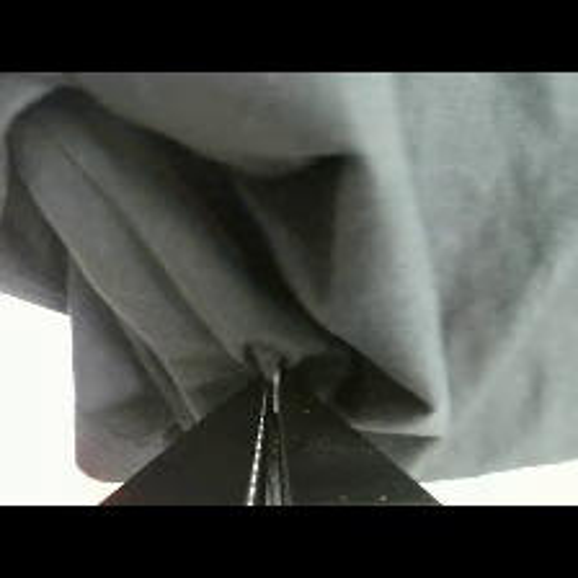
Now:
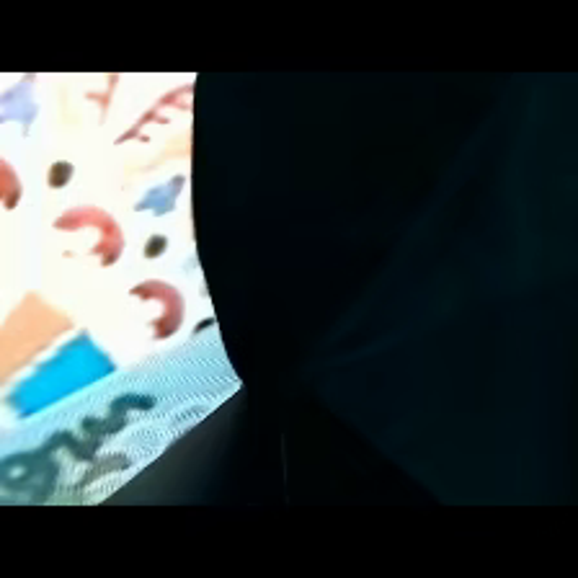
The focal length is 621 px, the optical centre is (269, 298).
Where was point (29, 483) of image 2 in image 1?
out of view
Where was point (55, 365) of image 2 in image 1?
out of view
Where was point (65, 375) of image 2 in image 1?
out of view
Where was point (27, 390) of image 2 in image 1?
out of view
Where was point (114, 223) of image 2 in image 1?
out of view
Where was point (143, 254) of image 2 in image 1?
out of view
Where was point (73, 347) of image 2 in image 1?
out of view
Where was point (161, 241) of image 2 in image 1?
out of view
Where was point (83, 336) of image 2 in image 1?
out of view
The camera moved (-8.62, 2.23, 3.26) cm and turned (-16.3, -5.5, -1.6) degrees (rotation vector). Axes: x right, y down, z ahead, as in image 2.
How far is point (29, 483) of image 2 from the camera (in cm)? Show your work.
Same point in image 1: out of view, so can't triangulate
Estimated depth ≈ 19.5 cm
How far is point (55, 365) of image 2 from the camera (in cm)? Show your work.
Same point in image 1: out of view, so can't triangulate
Estimated depth ≈ 18.5 cm
